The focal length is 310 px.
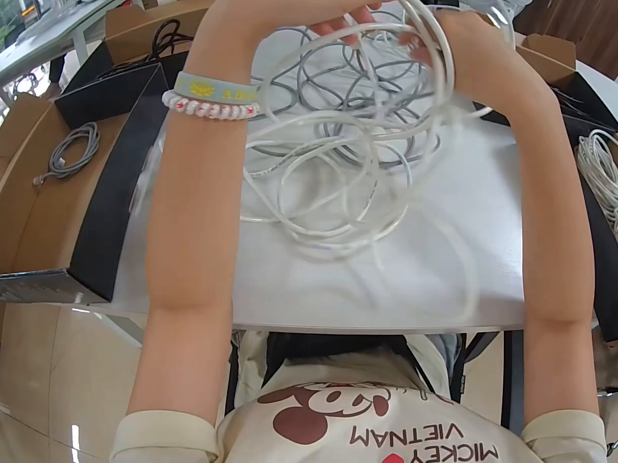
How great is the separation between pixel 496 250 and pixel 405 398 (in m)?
0.195

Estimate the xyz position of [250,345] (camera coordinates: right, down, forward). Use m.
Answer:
(-0.092, 0.170, 0.447)

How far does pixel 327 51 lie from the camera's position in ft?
1.790

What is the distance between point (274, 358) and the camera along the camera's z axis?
369 mm

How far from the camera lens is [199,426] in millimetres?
176

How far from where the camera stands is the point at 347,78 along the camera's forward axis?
473 millimetres

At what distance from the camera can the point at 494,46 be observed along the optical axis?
15.8cm

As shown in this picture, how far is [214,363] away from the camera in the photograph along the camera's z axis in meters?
0.219

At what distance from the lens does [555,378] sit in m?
0.178

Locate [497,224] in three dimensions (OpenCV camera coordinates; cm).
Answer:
(22.4, -1.3, 32.6)

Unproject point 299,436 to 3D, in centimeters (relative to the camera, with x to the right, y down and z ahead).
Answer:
(-1.1, 14.4, 18.8)

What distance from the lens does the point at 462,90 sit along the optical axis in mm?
190

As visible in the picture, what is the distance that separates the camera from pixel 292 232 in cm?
31.2

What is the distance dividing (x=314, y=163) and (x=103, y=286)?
27.5cm
